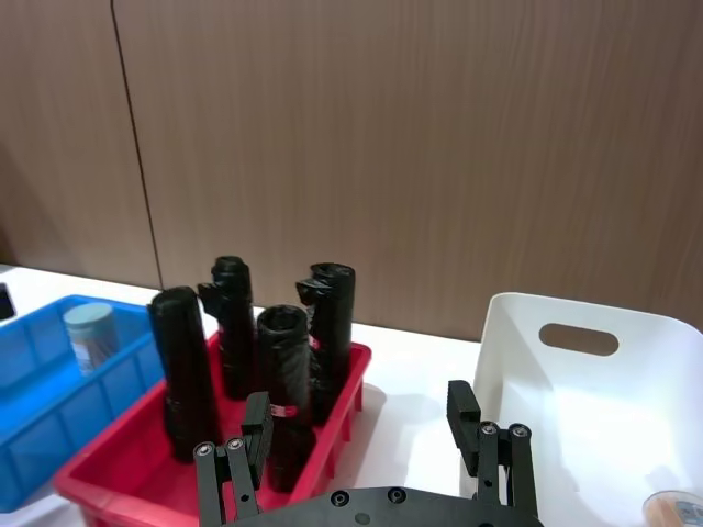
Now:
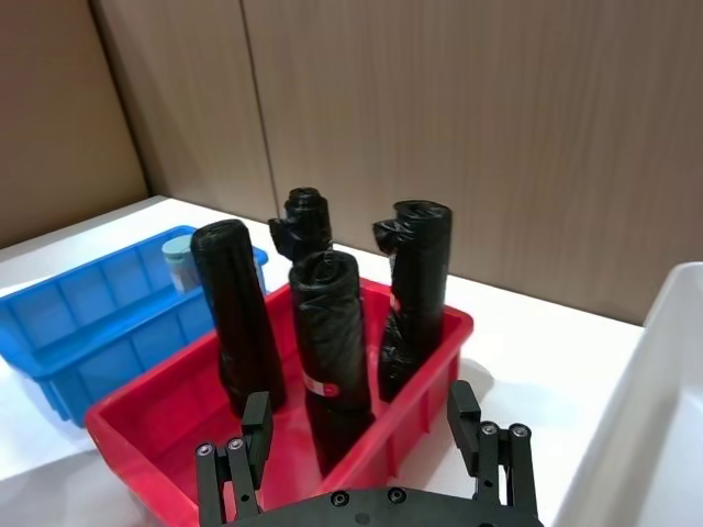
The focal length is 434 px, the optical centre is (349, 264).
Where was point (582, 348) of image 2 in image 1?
[440, 362]
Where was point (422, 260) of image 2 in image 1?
[337, 307]
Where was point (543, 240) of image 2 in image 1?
[402, 285]
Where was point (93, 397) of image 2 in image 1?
[22, 479]
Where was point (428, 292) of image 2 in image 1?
[340, 332]
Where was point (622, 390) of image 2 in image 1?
[478, 375]
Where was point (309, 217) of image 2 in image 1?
[235, 281]
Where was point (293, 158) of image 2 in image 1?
[179, 225]
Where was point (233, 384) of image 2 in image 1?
[178, 432]
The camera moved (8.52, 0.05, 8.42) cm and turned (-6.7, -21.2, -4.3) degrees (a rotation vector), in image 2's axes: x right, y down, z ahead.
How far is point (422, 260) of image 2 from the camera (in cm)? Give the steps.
In image 1: (337, 307)
Lens distortion: small
With the camera's turn undone = (337, 307) rotated by (6.7, 21.2, 4.3) degrees = (502, 262)
Disparity in x = 502 - 422 = 80 px
Pixels from centre = 502 - 349 = 153 px
Depth = (focal length * move right - pixels from centre * move ahead) / disparity = (434 * 8.52 - 153 * 8.42) / 80 = (3697.68 - 1288.26) / 80 = 2409.42 / 80 = 30.1 cm
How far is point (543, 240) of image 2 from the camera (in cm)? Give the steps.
In image 1: (402, 285)
Lens distortion: small
With the camera's turn undone = (402, 285) rotated by (6.7, 21.2, 4.3) degrees = (581, 244)
Disparity in x = 581 - 543 = 38 px
Pixels from centre = 581 - 349 = 232 px
Depth = (focal length * move right - pixels from centre * move ahead) / disparity = (434 * 8.52 - 232 * 8.42) / 38 = (3697.68 - 1953.44) / 38 = 1744.24 / 38 = 45.9 cm
